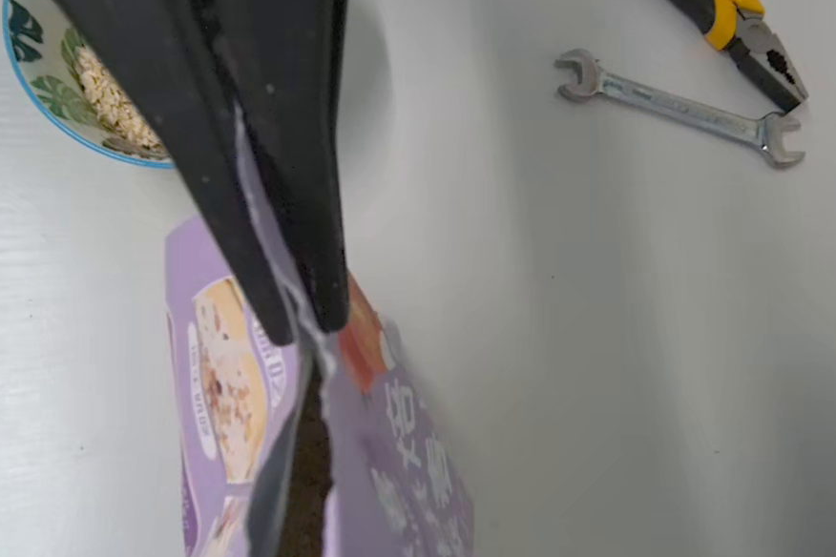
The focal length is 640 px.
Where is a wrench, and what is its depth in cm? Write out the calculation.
Position in the image: (676, 104)
Endpoints: (570, 75), (785, 142)
Size in the image = √((785 - 570)² + (142 - 75)²) = 225 px
Actual size ≈ 12.9 cm
Distance = focal length · actual size / size in the image = 640 · 12.9 / 225 = 36.7 cm
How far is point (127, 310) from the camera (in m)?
0.290
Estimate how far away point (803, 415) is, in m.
0.345
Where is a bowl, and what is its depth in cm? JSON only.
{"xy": [39, 53], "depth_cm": 25.7}
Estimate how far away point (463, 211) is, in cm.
32.8
